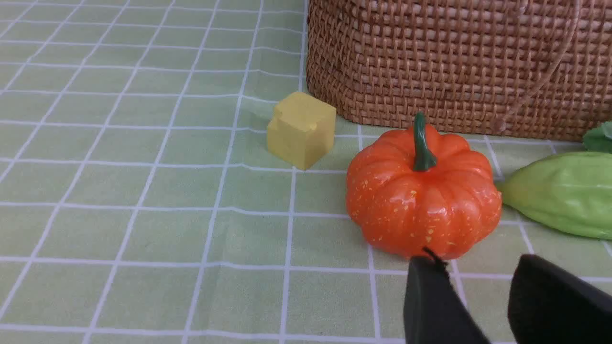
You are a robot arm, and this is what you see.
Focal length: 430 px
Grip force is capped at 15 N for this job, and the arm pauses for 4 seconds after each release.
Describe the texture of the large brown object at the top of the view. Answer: Woven, like wicker
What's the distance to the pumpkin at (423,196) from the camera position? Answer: 0.22 m.
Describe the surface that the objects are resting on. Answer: A pale tiled surface
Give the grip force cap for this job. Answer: 15 N
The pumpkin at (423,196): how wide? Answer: 0.08 m.
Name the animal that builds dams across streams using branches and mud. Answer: Beaver
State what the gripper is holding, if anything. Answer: Nothing
